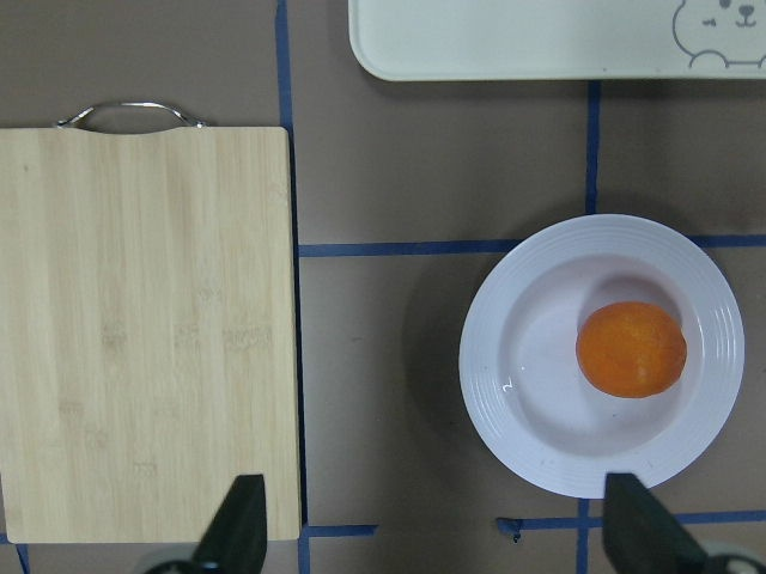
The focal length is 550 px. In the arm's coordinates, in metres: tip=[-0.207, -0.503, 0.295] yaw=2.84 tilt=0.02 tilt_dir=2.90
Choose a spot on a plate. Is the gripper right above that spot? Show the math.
Plate: pixel (563, 433)
Spot straight below the gripper: (395, 321)
Error right in the picture ≈ 0.136 m
Error up in the picture ≈ -0.092 m
Picture right, in the arm's axes = (cos(yaw), sin(yaw)) = (cos(2.84), sin(2.84)) = (-0.955, 0.297)
Picture up, in the arm's axes = (-sin(yaw), cos(yaw)) = (-0.297, -0.955)
Move = error right × picture right + error up × picture up = 0.136 × (-0.955, 0.297) + (-0.092) × (-0.297, -0.955) = (-0.103, 0.128) m
Target = tip + move = (-0.207, -0.503) + (-0.103, 0.128) = (-0.310, -0.375) m
Distance to move = √((-0.103)² + 0.128²) = 0.164 m
Lined up (within 0.02 m)? 0.164 ≥ 0.02, so no
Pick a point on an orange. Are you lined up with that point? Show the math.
Orange: pixel (631, 343)
Spot straight below the gripper: (395, 321)
Error right in the picture ≈ 0.164 m
Error up in the picture ≈ -0.006 m
Picture right, in the arm's axes = (cos(yaw), sin(yaw)) = (cos(2.84), sin(2.84)) = (-0.955, 0.297)
Picture up, in the arm's axes = (-sin(yaw), cos(yaw)) = (-0.297, -0.955)
Move = error right × picture right + error up × picture up = 0.164 × (-0.955, 0.297) + (-0.006) × (-0.297, -0.955) = (-0.155, 0.054) m
Target = tip + move = (-0.207, -0.503) + (-0.155, 0.054) = (-0.362, -0.449) m
Distance to move = √((-0.155)² + 0.054²) = 0.164 m
Lined up (within 0.02 m)? 0.164 ≥ 0.02, so no
